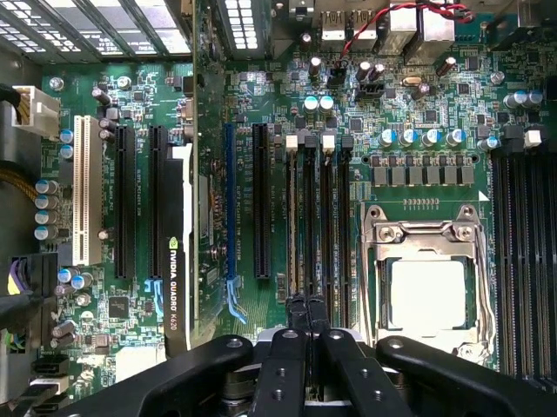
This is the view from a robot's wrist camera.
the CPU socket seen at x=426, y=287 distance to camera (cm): 19.8
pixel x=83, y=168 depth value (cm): 19.7
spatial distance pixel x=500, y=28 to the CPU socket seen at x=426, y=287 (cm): 16.0
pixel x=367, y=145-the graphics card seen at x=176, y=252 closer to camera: graphics card seen at x=176, y=252
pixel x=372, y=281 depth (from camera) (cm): 20.2
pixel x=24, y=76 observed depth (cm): 20.5
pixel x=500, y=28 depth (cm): 20.1
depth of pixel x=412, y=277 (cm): 19.9
